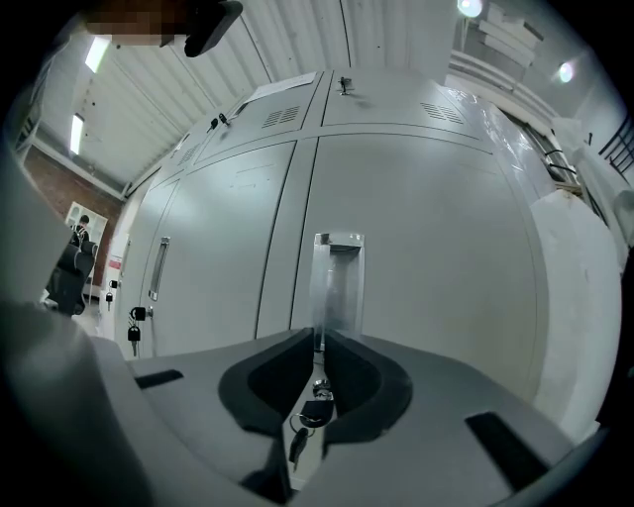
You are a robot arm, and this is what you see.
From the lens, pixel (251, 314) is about 4.8in away.
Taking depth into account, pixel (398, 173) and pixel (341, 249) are 3.9in apart.
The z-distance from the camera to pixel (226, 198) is 6.8in.
